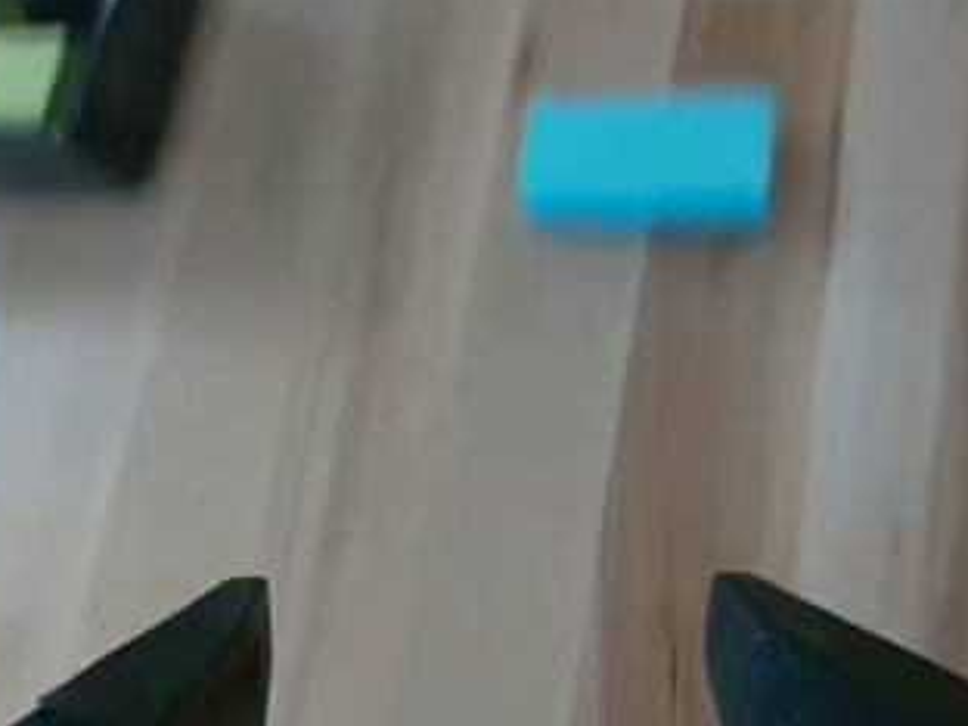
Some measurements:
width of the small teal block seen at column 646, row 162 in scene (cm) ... 3.5
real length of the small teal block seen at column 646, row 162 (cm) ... 6.1
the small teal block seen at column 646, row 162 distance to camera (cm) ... 24.5
